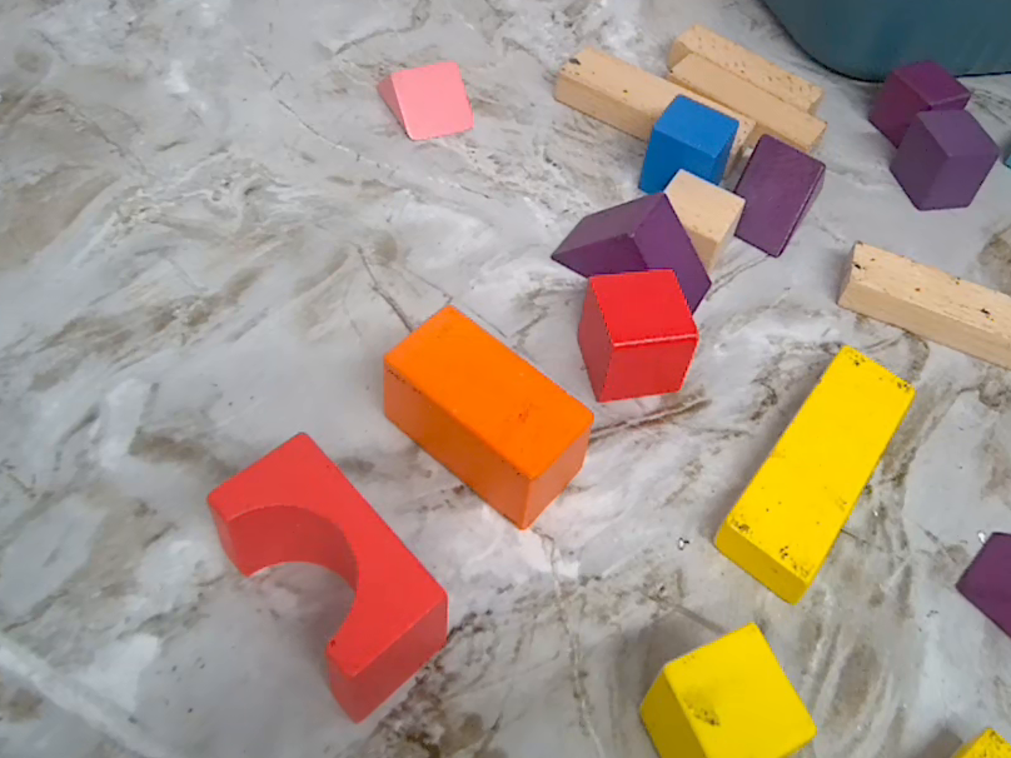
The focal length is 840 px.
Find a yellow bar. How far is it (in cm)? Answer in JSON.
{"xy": [803, 493], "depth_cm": 25.0}
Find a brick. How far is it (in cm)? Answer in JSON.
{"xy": [487, 414], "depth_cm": 23.0}
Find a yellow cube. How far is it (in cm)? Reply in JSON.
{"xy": [728, 722], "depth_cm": 19.1}
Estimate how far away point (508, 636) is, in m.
0.222
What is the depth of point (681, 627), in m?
0.233
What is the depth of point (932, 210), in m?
0.377
